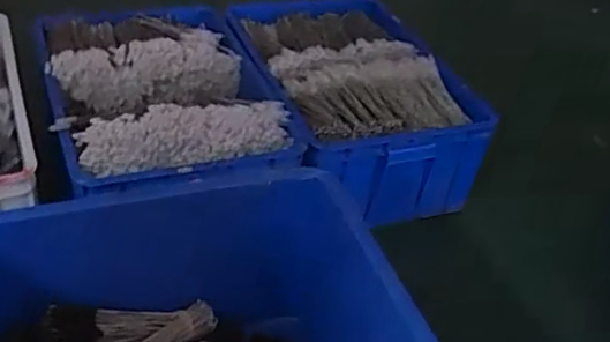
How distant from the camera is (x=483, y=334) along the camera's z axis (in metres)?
1.342

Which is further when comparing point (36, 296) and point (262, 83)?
point (262, 83)

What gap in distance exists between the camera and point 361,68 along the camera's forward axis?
1.470 m

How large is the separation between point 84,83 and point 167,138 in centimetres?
31.9

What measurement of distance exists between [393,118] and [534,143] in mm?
536

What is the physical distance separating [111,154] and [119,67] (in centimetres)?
28.7

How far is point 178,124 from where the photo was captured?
1167 millimetres

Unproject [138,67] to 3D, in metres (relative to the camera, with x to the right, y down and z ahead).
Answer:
(-0.330, -0.205, 1.341)

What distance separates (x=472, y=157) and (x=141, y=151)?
0.634 m

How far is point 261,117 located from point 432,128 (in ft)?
1.070

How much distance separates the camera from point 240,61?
4.707ft

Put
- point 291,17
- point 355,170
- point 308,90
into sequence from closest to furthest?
point 355,170 → point 308,90 → point 291,17

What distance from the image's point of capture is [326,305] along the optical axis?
2.395 feet

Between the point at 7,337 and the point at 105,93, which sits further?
the point at 105,93

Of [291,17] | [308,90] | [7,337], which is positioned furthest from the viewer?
[291,17]

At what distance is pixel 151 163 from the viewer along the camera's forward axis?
1.147 metres

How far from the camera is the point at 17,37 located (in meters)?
1.387

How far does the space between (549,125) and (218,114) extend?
891 mm

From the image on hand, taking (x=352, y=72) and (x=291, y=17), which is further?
(x=291, y=17)

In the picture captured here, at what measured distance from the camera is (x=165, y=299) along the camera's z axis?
76.2cm

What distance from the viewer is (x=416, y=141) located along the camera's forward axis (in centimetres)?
127.9

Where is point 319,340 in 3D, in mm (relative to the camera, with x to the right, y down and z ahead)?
(17, 188, 757)

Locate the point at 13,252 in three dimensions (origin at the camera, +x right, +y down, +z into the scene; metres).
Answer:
(-0.297, 0.083, 0.689)
